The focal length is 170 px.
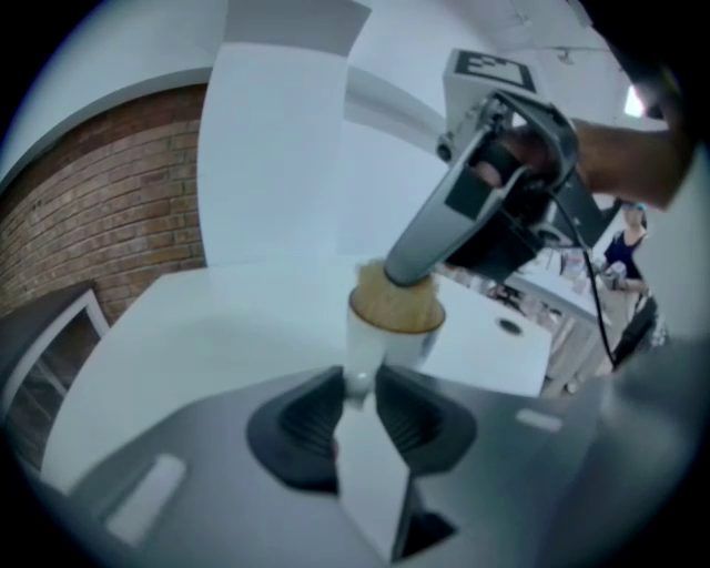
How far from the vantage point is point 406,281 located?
0.314ft

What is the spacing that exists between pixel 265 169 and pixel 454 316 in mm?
576

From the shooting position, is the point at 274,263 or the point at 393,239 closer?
the point at 274,263

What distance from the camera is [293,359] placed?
6.99 inches

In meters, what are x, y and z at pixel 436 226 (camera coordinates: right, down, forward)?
(0.040, -0.029, 0.077)

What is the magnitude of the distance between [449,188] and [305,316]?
24.6cm

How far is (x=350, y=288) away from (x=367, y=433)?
27.0 cm

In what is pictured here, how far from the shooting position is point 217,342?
0.178m

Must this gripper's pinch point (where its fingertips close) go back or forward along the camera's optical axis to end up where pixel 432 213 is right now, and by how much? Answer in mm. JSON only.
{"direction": "back", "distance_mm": 34}

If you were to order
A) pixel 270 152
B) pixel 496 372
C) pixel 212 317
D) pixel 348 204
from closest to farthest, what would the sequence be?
pixel 496 372 < pixel 212 317 < pixel 270 152 < pixel 348 204

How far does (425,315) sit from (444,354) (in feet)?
0.471

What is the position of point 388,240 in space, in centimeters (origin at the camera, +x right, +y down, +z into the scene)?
(17.1, -23.0, 85.2)

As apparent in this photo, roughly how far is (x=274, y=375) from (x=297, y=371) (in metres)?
0.026

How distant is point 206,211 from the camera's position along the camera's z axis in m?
0.343

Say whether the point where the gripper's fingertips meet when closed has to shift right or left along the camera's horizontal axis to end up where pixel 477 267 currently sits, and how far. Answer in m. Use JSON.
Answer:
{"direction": "right", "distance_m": 0.080}

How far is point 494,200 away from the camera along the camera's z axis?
0.202ft

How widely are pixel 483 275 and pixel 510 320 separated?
29.3 cm

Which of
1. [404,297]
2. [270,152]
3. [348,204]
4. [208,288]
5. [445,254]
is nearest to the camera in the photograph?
[445,254]

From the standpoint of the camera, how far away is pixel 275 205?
1.405 feet

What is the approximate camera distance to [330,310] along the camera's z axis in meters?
0.278

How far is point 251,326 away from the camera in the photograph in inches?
8.57

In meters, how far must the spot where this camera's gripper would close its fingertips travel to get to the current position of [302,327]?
0.149

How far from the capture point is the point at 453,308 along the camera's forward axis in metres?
0.305

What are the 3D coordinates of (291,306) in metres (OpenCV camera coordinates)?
(-0.112, 0.039, 0.276)

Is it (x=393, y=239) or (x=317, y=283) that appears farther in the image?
(x=393, y=239)

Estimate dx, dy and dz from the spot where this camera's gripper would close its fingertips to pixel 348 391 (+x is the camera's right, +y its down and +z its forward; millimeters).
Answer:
(-13, 20, -7)

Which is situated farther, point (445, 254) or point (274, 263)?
point (274, 263)
